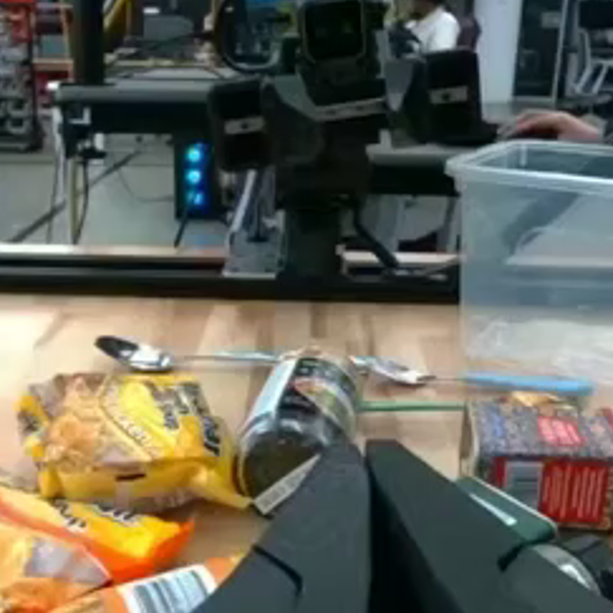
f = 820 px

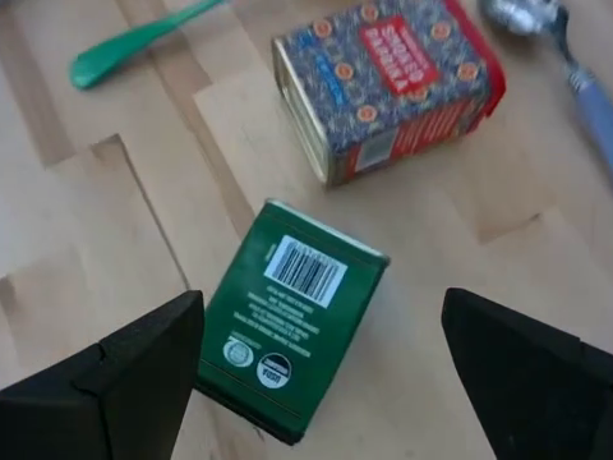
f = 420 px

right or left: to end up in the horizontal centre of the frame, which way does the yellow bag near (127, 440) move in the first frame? right
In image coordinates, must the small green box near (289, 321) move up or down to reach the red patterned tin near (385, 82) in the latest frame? up
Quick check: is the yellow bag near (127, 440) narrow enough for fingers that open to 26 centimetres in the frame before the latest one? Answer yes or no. yes
